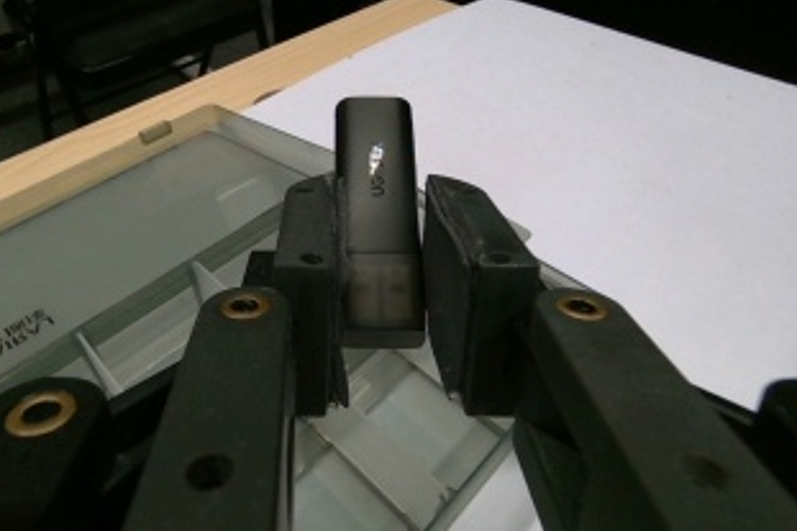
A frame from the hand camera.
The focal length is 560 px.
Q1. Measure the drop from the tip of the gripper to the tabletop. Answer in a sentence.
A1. I'd estimate 11.5 centimetres.

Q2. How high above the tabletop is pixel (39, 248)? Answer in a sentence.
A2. It's 0.0 centimetres up.

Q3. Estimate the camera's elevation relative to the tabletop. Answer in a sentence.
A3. The camera is at 19.8 centimetres.

